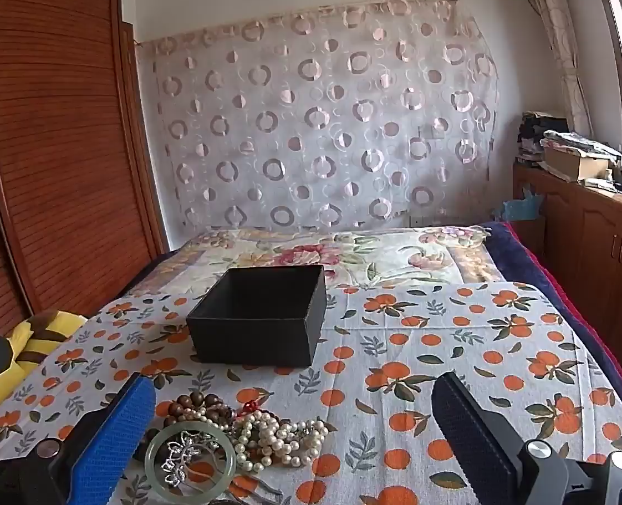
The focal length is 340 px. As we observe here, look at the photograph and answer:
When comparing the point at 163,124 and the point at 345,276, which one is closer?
the point at 345,276

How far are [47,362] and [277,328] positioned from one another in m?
0.350

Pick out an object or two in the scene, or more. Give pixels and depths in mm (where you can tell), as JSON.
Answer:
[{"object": "floral bedspread", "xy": [324, 252], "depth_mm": 1355}, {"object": "open black box", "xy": [260, 316]}, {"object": "pale green bangle", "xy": [192, 463]}, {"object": "orange-print cloth", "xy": [407, 407], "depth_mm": 259}]

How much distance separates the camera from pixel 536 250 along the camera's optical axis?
165.7cm

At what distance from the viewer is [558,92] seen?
5.514ft

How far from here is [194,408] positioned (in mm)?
253

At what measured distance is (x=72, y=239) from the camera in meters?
0.951

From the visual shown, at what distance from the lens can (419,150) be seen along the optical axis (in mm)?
2052

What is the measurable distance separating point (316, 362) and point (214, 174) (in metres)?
2.161

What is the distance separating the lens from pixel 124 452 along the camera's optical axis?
0.245ft

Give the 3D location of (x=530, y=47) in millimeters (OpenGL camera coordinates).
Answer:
(1497, 1429, -1652)

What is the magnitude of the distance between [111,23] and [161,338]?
146.5 cm

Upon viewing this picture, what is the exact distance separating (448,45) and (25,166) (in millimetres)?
2270

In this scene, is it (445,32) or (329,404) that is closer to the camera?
(329,404)

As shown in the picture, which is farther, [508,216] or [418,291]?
[508,216]

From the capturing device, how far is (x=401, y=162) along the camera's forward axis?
6.902ft

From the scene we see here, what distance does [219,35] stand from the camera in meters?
1.923

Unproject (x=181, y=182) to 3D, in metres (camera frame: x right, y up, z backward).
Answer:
(-0.926, 0.522, -2.315)
